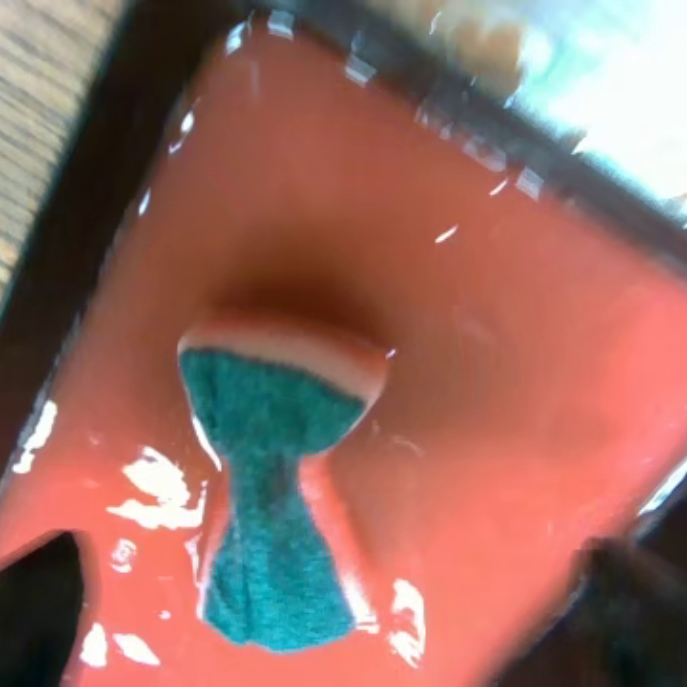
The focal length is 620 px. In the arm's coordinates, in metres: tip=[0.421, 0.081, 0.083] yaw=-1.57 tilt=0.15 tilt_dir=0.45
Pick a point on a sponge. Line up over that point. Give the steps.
Sponge: at (281, 374)
Spot straight below the gripper: (348, 405)
Error right in the picture ≈ -0.016 m
Error up in the picture ≈ 0.007 m
Picture right, in the arm's axes = (cos(yaw), sin(yaw)) = (cos(-1.57), sin(-1.57)) = (0.001, -1.000)
Picture up, in the arm's axes = (-sin(yaw), cos(yaw)) = (1.000, 0.001)
Move = error right × picture right + error up × picture up = -0.016 × (0.001, -1.000) + 0.007 × (1.000, 0.001) = (0.007, 0.016) m
Target = tip + move = (0.421, 0.081) + (0.007, 0.016) = (0.428, 0.097) m
Distance to move = √(0.007² + 0.016²) = 0.017 m
Lined up already (within 0.02 m)? 0.017 < 0.02, so yes
